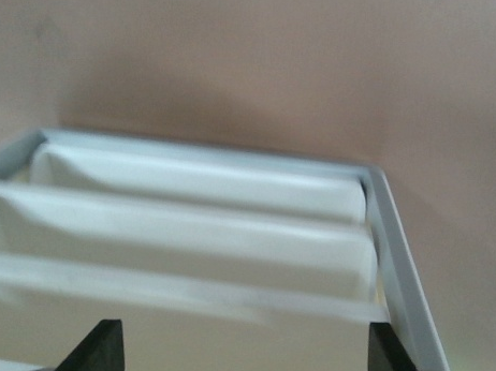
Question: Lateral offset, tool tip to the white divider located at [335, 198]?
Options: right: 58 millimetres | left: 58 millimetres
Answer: right: 58 millimetres

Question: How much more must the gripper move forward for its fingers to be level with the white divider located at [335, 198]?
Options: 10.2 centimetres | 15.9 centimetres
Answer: 15.9 centimetres

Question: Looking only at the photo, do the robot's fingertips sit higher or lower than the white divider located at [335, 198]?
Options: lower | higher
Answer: lower

